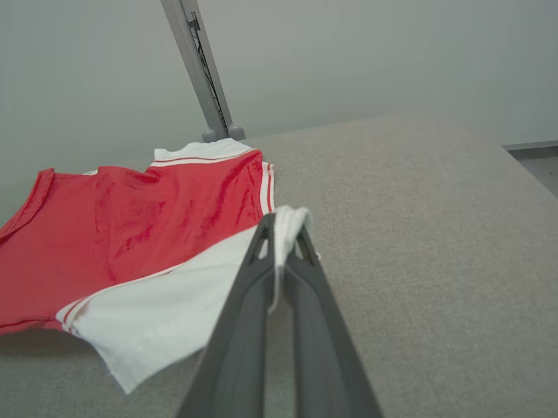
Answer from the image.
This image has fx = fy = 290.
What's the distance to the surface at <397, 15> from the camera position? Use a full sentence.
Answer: The camera is separated from the surface at <397, 15> by 0.563 m.
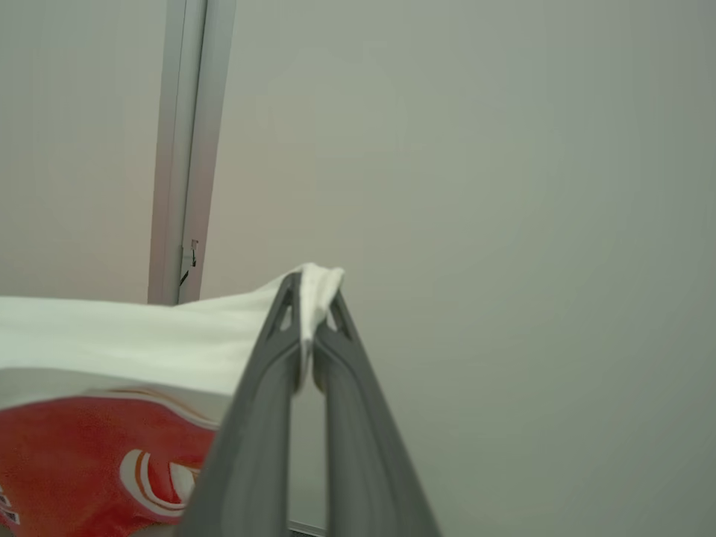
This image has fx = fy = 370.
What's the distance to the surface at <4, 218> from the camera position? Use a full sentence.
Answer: The camera is separated from the surface at <4, 218> by 0.394 m.
